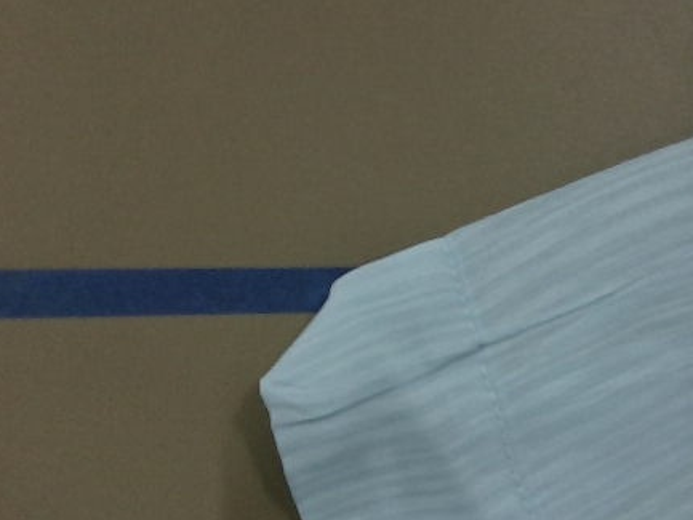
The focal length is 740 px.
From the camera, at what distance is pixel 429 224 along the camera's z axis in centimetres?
16.5

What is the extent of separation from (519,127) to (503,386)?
0.059m

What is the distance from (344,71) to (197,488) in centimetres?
9.5

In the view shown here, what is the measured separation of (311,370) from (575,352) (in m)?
0.059

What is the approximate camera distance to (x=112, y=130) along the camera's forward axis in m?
0.160

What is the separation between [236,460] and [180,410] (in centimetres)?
1.5

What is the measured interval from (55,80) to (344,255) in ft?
0.228

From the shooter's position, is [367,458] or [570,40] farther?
[570,40]

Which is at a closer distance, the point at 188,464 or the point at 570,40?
the point at 188,464

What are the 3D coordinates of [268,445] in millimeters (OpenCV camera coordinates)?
(-16, 39, 155)

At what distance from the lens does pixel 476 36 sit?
17.2 cm

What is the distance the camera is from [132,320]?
156 mm

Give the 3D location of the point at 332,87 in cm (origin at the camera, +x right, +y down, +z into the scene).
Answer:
(-0.3, -3.8, 16.7)

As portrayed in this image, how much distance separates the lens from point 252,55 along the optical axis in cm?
16.6

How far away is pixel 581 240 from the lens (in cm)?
16.6

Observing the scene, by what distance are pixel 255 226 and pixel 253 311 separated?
0.018 m

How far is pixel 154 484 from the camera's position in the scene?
15.2 centimetres

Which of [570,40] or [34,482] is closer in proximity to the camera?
[34,482]

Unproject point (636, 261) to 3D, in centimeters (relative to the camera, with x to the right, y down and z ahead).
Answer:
(6.6, 0.0, 16.7)

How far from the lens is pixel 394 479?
0.154m

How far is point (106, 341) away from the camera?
0.155m
